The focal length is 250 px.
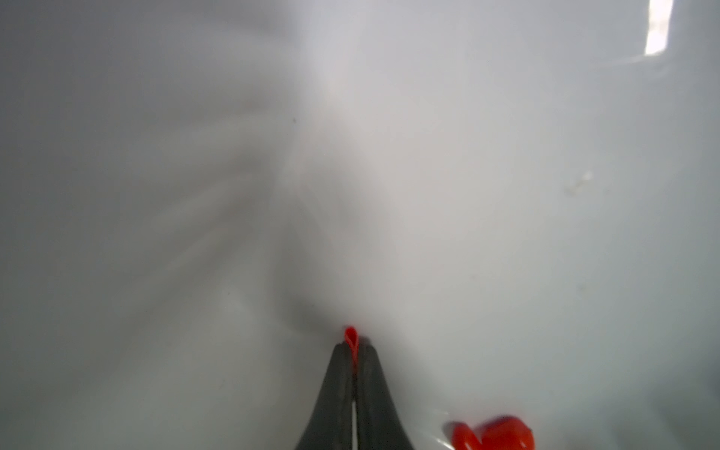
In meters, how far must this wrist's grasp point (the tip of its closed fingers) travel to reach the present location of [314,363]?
0.02

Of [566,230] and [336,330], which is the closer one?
[566,230]

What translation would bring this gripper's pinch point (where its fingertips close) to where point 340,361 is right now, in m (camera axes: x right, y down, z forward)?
(-0.006, -0.007, -0.012)

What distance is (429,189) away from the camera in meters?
0.06

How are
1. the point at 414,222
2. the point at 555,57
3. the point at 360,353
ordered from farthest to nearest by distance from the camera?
1. the point at 360,353
2. the point at 414,222
3. the point at 555,57

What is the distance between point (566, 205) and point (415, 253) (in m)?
0.04

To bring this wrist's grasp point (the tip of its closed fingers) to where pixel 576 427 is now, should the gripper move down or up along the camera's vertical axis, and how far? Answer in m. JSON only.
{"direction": "down", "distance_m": 0.022}

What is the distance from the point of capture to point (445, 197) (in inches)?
2.54

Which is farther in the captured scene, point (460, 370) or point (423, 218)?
point (460, 370)

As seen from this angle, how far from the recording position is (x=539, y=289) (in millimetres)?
72

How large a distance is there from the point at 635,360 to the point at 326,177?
106 millimetres

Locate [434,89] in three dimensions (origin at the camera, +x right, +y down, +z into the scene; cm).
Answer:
(1.7, -2.6, 5.4)

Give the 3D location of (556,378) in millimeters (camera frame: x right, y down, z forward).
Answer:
(68, 50, 85)

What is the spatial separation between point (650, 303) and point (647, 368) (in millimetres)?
25

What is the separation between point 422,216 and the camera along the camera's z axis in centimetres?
6.8

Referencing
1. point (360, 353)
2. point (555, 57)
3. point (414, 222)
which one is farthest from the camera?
point (360, 353)

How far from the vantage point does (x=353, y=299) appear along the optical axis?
85 mm

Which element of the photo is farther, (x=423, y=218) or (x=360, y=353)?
(x=360, y=353)

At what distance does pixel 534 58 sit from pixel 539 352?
3.19 inches

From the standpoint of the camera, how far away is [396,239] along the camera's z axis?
0.07 meters

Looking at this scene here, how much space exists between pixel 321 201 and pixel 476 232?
0.04 meters

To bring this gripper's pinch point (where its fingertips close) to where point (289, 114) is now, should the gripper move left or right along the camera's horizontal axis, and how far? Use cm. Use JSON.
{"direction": "left", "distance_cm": 1.7}

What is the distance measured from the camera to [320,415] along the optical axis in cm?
6.4

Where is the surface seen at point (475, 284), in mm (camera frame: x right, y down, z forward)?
(35, 18, 75)

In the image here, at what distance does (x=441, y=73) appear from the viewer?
0.05m

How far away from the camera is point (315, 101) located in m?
0.06

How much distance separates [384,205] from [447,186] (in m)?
0.02
